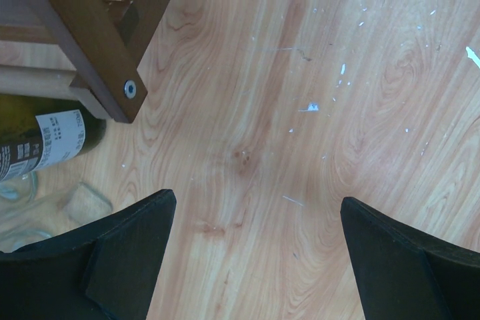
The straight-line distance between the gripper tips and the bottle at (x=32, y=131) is 186 mm.
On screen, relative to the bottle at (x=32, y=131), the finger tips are lower.
